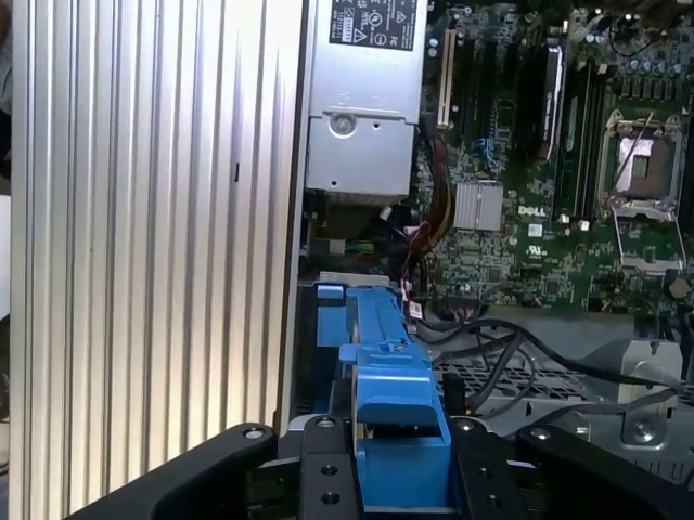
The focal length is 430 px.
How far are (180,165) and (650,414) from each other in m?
0.469

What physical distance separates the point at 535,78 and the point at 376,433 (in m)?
0.358

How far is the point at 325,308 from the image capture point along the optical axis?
0.907 feet

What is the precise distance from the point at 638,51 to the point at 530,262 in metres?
0.223

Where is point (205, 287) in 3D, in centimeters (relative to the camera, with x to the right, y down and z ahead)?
(-14.0, 2.1, 42.5)

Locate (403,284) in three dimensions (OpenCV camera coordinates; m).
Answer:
(0.049, 0.016, 0.367)

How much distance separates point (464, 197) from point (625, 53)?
8.12 inches

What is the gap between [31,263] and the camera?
0.415m

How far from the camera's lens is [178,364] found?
0.426 m

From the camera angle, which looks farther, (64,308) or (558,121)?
(64,308)

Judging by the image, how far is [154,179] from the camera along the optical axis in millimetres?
418

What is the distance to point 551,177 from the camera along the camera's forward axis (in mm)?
416

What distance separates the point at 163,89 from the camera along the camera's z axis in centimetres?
41.5

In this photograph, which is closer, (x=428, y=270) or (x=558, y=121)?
(x=558, y=121)

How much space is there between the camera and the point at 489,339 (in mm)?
431

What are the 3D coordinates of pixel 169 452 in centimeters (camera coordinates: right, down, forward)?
(-18.0, 19.0, 43.3)

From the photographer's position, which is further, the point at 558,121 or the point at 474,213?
the point at 474,213

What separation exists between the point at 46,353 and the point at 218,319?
17.1cm

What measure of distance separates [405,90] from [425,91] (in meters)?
0.159

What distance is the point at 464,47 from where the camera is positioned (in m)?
0.402

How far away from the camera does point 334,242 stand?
12.95 inches
